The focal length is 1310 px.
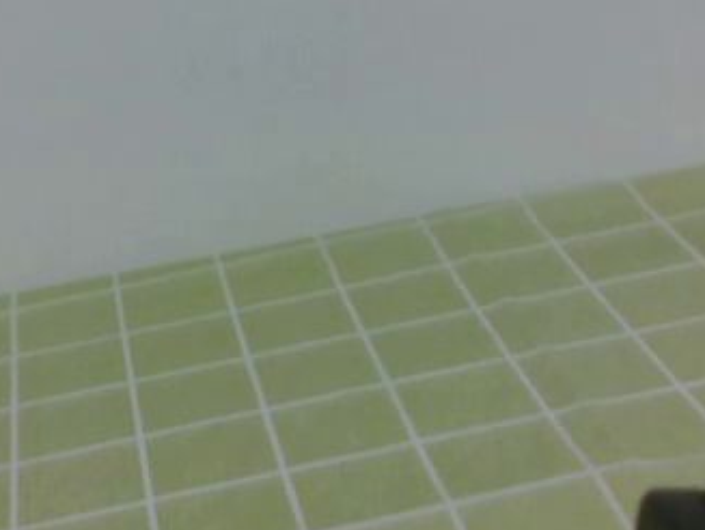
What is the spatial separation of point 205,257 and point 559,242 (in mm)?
148

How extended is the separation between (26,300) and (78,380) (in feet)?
0.243

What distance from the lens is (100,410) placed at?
1.536ft

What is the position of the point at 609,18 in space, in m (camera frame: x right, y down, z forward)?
(0.103, -0.100, 0.544)

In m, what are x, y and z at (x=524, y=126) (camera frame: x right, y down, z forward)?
(0.072, -0.059, 0.562)

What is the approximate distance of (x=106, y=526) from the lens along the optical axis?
411 millimetres

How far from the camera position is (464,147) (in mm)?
561

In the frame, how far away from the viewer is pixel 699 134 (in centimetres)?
58.2

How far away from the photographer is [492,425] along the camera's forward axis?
438 mm

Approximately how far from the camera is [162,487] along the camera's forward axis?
0.426 metres

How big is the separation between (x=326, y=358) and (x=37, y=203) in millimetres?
143

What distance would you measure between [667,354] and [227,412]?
0.500 feet

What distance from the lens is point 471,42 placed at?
53.5 cm

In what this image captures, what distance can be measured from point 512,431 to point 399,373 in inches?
2.05

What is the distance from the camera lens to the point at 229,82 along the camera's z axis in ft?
1.709

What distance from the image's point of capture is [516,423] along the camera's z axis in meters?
0.438

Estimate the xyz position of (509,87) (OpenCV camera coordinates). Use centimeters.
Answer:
(6.5, -7.4, 55.1)

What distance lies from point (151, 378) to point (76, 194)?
0.095 m
